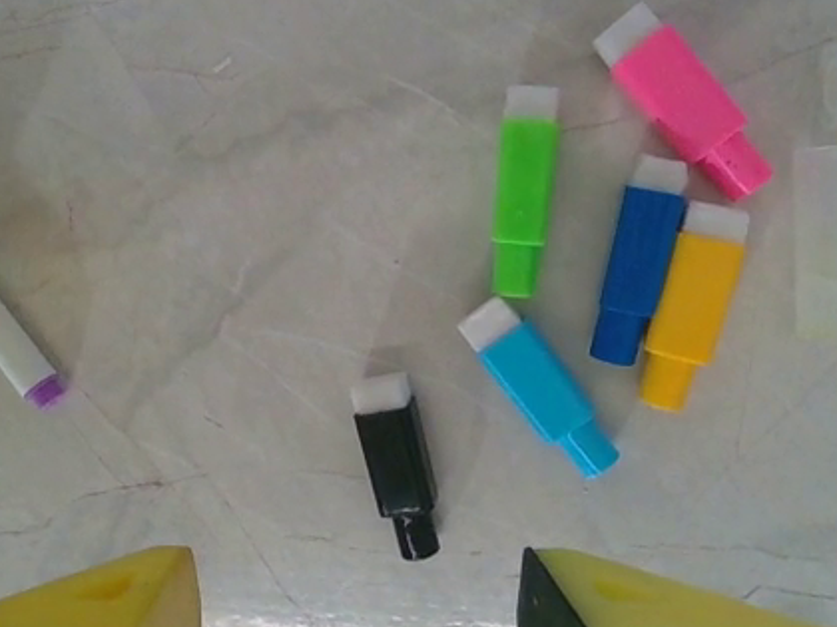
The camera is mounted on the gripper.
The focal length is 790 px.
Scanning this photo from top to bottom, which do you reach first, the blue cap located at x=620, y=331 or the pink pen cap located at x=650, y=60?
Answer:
the pink pen cap
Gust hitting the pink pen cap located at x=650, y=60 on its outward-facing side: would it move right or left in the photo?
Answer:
left
